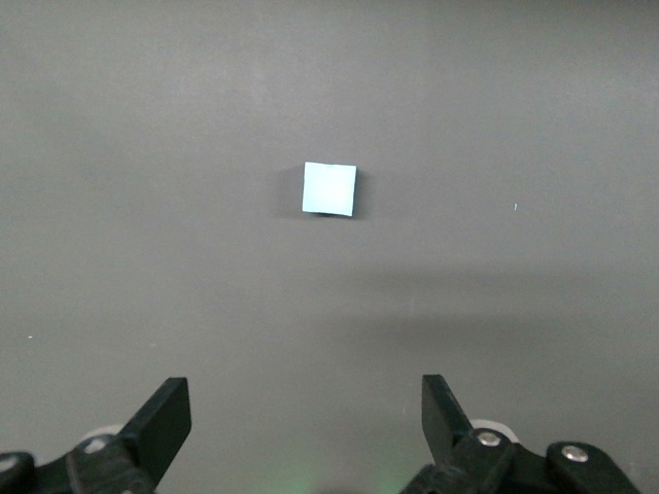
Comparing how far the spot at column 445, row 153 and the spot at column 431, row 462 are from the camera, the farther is the spot at column 431, row 462.
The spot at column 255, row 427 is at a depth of 61.0 cm.
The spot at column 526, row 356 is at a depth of 57.5 cm.
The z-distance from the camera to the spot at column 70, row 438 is 62.2 cm.
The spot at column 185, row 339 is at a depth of 58.3 cm.
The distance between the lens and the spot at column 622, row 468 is 60.8 cm.
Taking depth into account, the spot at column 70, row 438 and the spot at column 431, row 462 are 56.7 cm apart.
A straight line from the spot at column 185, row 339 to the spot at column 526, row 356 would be 49.7 cm long.
